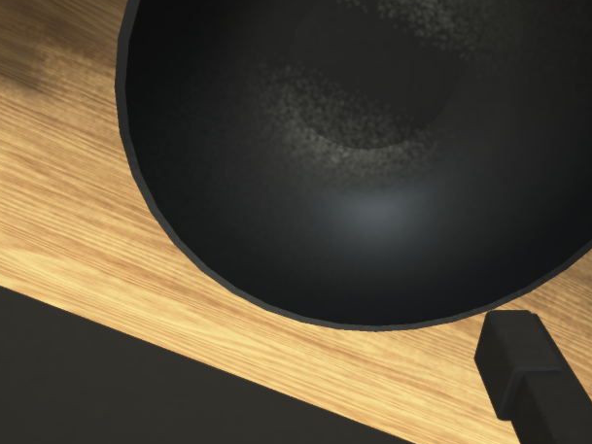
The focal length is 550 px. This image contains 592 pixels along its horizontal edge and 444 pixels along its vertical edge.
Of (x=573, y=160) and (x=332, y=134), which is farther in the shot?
(x=332, y=134)

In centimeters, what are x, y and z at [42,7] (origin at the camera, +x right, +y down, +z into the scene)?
(-9.2, -7.8, 19.6)

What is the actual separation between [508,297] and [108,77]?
170 millimetres

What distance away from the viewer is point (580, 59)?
18.2cm

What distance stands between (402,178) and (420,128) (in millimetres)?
21

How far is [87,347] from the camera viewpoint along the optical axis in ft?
4.752

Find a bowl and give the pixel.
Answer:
(396,138)

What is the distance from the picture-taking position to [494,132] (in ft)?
0.691

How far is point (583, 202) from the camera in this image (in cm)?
18.8

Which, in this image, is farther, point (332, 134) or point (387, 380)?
point (387, 380)

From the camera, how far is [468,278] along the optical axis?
207 millimetres

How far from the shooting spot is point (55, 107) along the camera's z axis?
0.712 feet

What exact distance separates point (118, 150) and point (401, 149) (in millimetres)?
117

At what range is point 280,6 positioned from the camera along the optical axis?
0.627 ft

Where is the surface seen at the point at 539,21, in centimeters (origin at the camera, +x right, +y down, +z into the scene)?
(8.1, -6.6, 18.6)

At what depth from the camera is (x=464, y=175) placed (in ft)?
0.716

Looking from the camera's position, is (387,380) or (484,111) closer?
(484,111)

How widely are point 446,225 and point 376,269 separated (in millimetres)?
33
